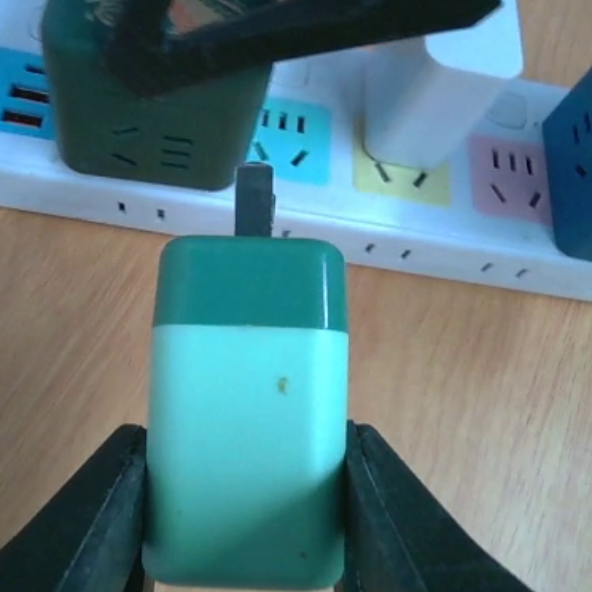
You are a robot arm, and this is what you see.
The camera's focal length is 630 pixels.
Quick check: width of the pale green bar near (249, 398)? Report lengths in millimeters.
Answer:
25 mm
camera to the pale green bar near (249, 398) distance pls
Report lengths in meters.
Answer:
0.080 m
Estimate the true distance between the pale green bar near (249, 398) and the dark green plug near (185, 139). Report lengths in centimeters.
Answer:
10.3 cm
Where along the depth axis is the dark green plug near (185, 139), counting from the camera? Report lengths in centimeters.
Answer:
17.0 cm
